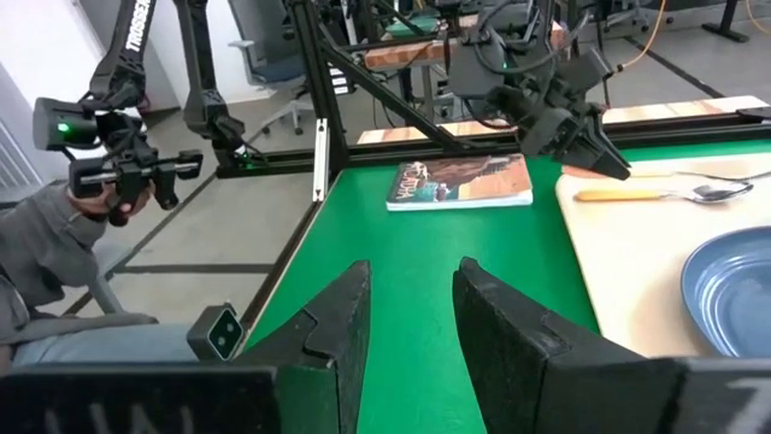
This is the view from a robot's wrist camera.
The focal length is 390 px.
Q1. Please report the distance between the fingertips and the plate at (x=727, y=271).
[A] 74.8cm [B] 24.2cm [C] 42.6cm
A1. C

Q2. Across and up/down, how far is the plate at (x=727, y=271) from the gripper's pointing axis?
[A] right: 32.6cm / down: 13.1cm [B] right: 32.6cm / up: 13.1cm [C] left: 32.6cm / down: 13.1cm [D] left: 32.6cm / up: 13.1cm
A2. A

